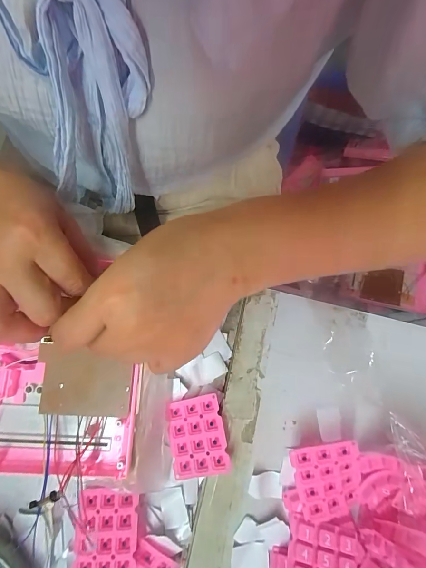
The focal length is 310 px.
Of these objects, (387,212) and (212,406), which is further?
(212,406)

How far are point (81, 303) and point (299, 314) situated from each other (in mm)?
189

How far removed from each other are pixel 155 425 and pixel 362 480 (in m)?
0.166

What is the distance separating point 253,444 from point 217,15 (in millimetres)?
290

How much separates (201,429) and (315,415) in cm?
9.9

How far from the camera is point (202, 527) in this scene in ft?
0.813

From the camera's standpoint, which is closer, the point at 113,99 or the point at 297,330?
the point at 113,99

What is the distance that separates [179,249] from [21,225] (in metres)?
0.098

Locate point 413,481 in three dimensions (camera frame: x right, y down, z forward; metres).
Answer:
(0.137, 0.135, 0.212)

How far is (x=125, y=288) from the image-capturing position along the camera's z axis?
0.540 ft

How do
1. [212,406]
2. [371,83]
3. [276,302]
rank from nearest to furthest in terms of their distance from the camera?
[371,83], [212,406], [276,302]

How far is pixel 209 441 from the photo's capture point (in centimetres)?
25.3

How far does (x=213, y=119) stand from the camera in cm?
20.9

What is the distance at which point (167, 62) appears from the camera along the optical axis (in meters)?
0.176

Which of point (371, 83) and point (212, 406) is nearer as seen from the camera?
point (371, 83)

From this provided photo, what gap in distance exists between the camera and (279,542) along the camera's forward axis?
0.809 ft

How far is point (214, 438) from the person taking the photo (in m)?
0.253

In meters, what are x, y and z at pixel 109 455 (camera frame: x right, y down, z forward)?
(-0.079, 0.130, 0.236)

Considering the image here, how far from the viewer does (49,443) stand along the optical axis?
0.752 feet

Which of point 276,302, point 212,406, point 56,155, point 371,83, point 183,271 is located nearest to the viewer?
point 183,271

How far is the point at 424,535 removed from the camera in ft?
0.651

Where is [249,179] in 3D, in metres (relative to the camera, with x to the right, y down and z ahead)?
(0.044, -0.125, 0.373)
